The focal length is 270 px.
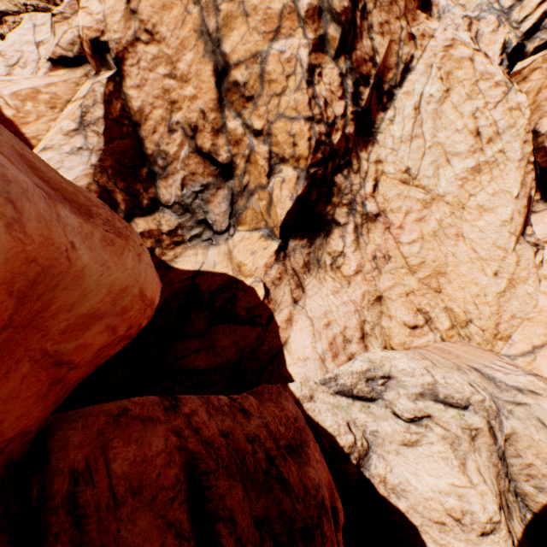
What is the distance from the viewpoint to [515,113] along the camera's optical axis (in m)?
15.3

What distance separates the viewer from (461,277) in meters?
14.0

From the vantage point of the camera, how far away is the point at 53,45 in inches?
711

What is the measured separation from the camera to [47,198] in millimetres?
3229

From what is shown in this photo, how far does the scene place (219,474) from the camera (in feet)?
18.1

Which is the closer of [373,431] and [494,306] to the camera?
[373,431]

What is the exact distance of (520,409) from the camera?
885 centimetres

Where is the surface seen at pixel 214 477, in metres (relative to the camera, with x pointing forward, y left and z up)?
(5.45, 1.17, -4.06)

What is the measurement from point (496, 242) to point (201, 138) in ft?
53.3

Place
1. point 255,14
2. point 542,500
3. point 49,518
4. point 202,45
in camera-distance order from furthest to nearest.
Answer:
point 202,45 → point 255,14 → point 542,500 → point 49,518

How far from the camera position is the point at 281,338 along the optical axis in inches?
454

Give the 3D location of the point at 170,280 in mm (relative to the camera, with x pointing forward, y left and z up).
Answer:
(13422, 5054, -357)

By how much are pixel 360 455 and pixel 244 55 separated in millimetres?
17089

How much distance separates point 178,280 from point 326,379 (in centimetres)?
822

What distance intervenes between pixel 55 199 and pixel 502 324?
58.2ft

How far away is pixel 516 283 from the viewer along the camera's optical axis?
13.8 meters

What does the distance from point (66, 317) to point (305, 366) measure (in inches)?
345

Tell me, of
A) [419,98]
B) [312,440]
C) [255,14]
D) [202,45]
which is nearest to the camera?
[312,440]

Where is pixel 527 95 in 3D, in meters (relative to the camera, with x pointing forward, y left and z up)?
(16.59, -15.43, 10.81)

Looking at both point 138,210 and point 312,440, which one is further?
point 138,210

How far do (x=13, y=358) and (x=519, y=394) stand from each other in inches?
509

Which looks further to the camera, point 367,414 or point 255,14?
point 255,14

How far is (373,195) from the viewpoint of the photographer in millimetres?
14539
